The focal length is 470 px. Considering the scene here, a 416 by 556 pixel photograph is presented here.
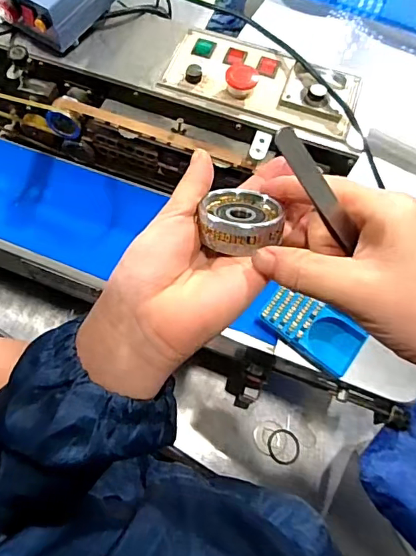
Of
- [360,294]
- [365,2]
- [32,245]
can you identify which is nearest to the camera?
[360,294]

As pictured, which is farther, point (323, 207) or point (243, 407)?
point (243, 407)

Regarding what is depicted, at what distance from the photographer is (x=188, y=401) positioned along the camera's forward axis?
666mm

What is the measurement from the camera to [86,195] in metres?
0.581

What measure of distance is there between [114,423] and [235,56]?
48.5 centimetres

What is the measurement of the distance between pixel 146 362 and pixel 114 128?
39.6 cm

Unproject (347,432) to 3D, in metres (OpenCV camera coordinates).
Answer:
(0.179, 0.198, 0.683)

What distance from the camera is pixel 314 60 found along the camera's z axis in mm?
867

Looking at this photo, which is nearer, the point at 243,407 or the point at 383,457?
the point at 383,457

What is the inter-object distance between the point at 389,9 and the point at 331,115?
466 millimetres

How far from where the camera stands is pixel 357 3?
2.833ft

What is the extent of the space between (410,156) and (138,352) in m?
0.763

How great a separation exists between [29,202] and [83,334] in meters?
0.382

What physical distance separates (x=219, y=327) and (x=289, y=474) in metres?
0.482

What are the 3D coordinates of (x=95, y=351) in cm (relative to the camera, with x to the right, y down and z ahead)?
(-5.9, 3.7, 24.3)

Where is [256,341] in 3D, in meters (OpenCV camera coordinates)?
(0.050, 0.067, 0.545)

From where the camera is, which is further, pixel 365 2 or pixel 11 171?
pixel 365 2

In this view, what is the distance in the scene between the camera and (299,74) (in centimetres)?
56.1

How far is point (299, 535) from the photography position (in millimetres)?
462

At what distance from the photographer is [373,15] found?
871mm

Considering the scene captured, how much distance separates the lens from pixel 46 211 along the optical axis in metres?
0.551

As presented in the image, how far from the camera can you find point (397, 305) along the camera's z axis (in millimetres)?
222

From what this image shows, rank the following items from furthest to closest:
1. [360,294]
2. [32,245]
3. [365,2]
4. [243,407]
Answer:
[365,2]
[243,407]
[32,245]
[360,294]
